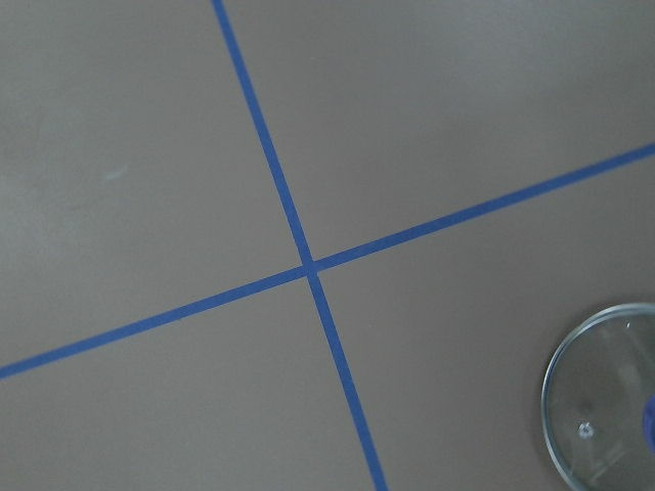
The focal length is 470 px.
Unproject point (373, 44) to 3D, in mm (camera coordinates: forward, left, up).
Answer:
(445, -43, 190)

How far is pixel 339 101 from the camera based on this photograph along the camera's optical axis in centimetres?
44.0

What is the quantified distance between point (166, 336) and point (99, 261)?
0.304 feet

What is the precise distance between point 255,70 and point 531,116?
10.15 inches

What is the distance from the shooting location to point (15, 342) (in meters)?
0.43

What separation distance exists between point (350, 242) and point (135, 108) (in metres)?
0.24

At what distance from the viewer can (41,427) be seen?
416 millimetres

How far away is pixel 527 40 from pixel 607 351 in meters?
0.29

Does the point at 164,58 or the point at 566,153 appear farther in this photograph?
the point at 164,58

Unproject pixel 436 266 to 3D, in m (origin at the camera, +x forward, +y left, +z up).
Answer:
(0.418, -0.096, -0.017)

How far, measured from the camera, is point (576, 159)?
42.3 centimetres

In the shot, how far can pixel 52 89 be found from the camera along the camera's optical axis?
0.46 metres

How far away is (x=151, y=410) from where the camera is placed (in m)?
0.41

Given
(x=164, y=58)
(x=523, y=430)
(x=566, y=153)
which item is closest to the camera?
(x=523, y=430)

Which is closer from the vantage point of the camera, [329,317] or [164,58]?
[329,317]

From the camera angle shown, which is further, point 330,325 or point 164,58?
point 164,58

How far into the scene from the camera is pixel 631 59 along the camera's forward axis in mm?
432

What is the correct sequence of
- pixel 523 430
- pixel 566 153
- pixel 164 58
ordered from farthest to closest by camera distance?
pixel 164 58, pixel 566 153, pixel 523 430

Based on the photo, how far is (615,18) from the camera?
0.44 metres

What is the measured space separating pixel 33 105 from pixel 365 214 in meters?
0.34

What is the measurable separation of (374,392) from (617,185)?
0.921 ft

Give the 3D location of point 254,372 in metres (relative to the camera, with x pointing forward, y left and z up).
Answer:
(0.414, 0.064, -0.109)

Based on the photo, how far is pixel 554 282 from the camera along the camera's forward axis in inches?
16.18
